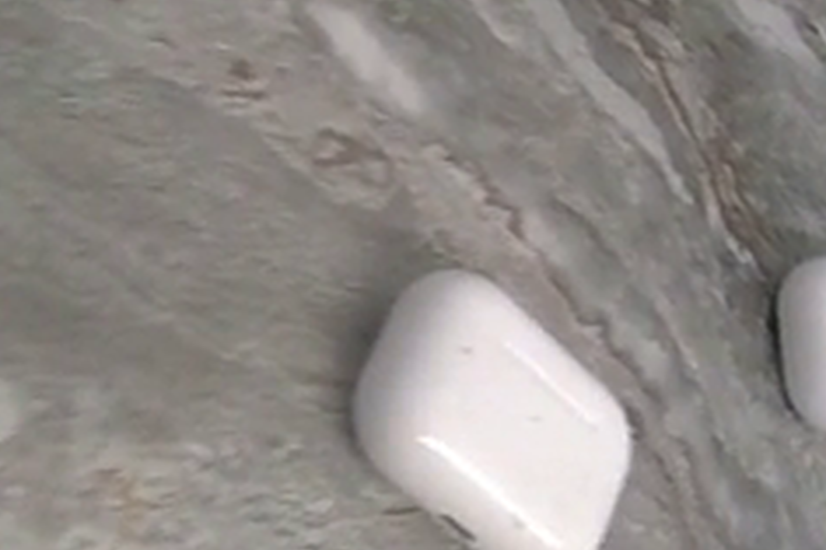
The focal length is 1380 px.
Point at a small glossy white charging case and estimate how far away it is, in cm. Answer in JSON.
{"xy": [498, 432], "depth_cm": 25.1}
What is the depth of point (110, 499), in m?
0.22
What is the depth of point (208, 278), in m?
0.25
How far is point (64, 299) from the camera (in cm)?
22.9
